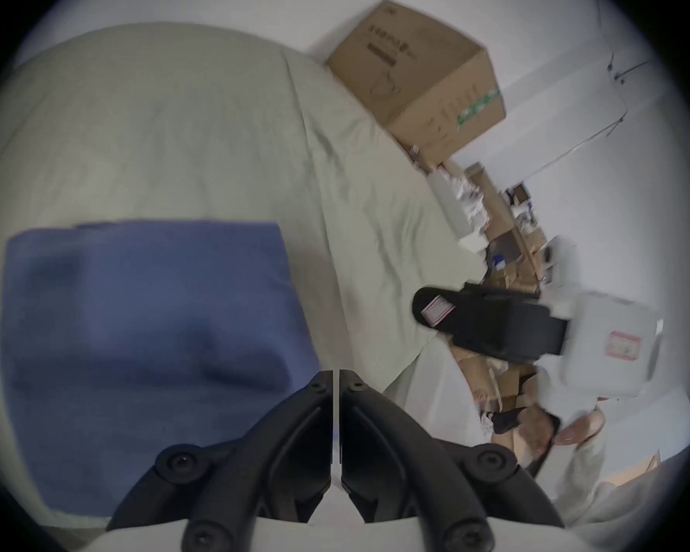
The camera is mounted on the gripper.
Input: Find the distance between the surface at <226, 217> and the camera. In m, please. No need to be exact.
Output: 0.15 m, roughly.
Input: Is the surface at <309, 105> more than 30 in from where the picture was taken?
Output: no
